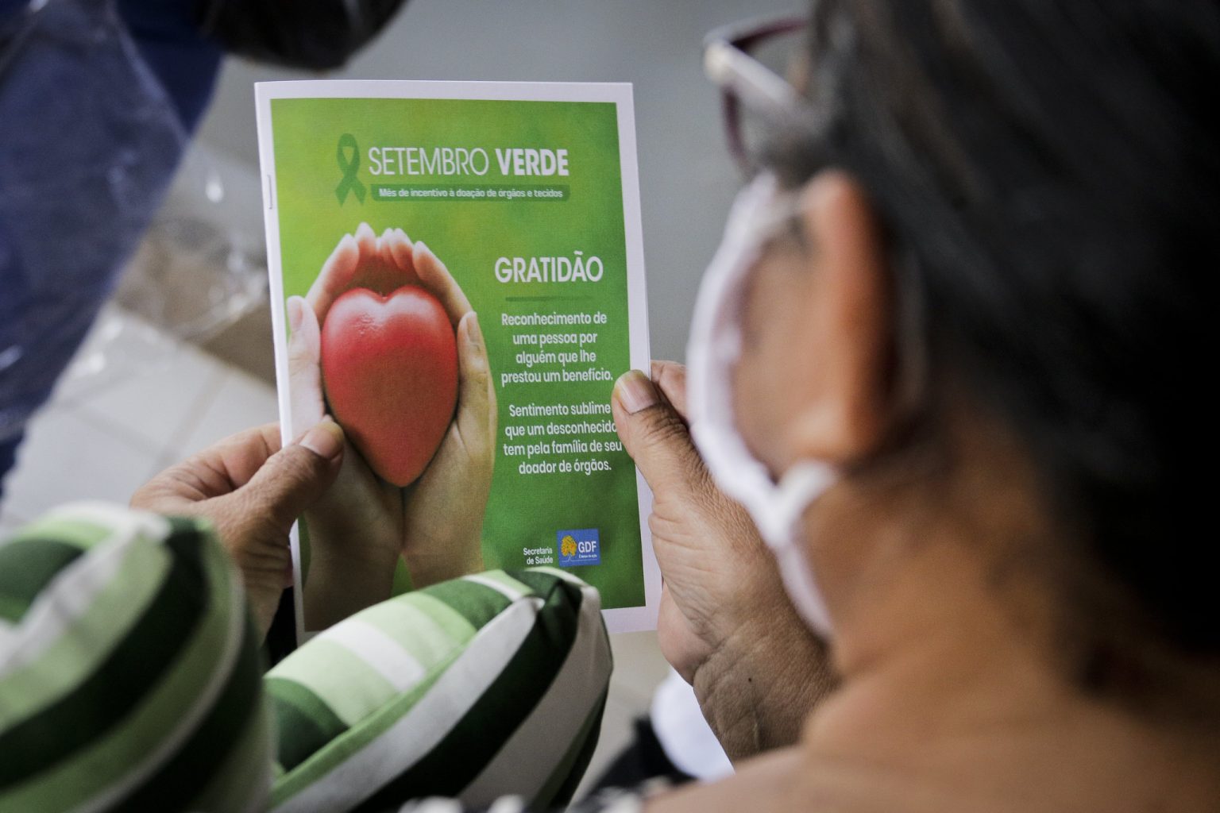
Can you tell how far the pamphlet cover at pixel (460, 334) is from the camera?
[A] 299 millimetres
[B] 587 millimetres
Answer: B
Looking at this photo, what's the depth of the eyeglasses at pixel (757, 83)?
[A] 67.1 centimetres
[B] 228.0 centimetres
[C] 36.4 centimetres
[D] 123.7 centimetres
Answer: C
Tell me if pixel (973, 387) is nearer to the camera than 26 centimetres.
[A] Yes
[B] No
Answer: B
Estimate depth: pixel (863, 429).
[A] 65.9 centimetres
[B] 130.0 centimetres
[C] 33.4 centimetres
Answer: C
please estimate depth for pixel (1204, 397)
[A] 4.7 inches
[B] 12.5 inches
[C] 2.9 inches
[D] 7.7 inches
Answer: B
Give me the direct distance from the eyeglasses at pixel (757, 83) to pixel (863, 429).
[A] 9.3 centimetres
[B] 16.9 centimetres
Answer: A
